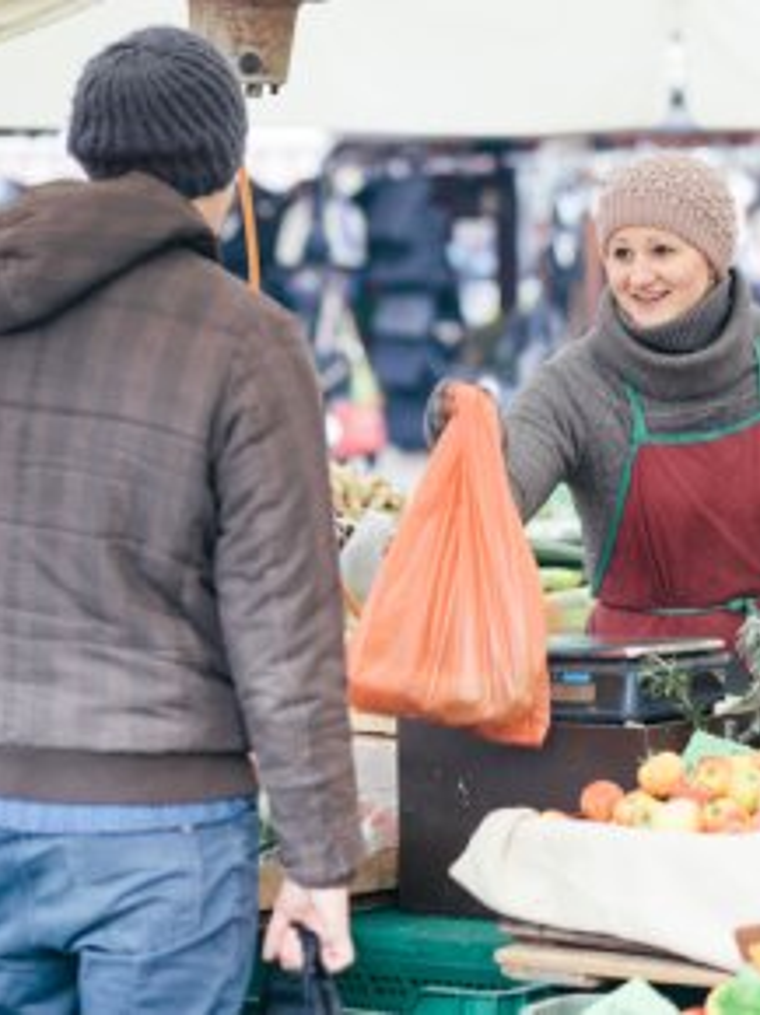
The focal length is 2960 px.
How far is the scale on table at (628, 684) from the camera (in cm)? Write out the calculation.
Edges: (549, 672), (730, 680)
Actual span ≈ 31.1 cm
Span in the image = √((730 − 549)² + (680 − 672)²) = 181 px
Distance from the camera = focal length × actual span / span in the image = 2960 × 31.1 / 181 = 508.6 cm
